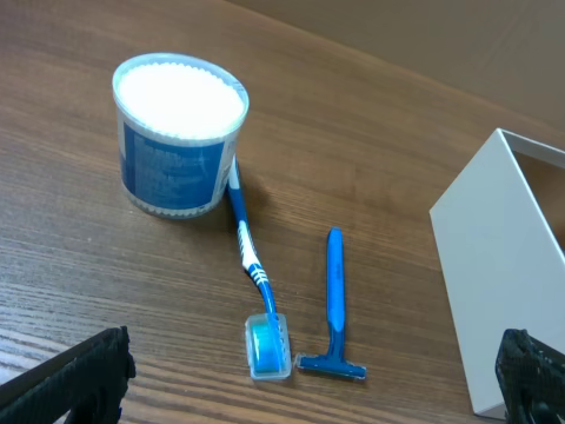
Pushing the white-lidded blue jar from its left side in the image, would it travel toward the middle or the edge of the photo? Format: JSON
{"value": "the middle"}

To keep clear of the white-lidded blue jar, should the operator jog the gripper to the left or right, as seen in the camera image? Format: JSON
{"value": "right"}

